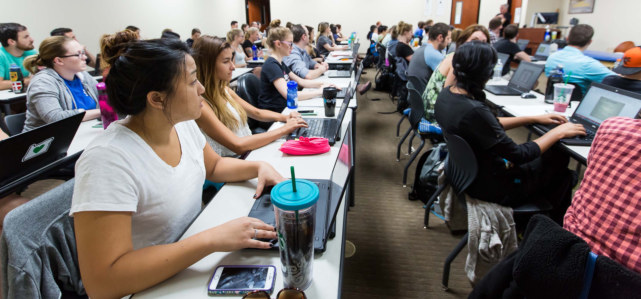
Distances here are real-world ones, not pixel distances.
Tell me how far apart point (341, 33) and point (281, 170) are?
10907mm

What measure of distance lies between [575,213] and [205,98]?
67.1 inches

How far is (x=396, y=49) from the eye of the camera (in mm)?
4898

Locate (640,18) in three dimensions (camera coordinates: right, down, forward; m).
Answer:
(6.54, -2.69, 6.72)

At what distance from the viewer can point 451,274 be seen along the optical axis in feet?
5.93

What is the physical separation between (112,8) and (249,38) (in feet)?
7.92

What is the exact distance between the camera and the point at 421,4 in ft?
35.3

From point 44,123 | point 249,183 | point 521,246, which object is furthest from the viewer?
point 44,123

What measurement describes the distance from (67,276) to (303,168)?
33.2 inches

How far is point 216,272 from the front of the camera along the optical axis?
81 cm

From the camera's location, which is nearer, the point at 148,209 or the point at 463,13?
the point at 148,209

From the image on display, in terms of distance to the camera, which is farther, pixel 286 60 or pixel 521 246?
pixel 286 60

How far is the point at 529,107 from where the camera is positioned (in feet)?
7.79

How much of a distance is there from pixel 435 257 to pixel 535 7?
34.3 ft

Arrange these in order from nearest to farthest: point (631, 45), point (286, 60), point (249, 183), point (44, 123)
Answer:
1. point (249, 183)
2. point (44, 123)
3. point (286, 60)
4. point (631, 45)

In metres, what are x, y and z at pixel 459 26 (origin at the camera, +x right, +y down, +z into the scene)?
(4.64, -4.12, 11.00)

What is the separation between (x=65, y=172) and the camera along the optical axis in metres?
2.02

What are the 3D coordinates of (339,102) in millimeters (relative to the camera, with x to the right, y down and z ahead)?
(143, -348, 2449)

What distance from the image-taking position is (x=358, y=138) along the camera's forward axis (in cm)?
395

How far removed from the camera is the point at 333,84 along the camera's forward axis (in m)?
2.88

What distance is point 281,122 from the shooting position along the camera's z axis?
6.92 feet

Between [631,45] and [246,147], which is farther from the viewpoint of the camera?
[631,45]

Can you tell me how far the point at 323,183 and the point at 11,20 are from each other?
4.83 meters
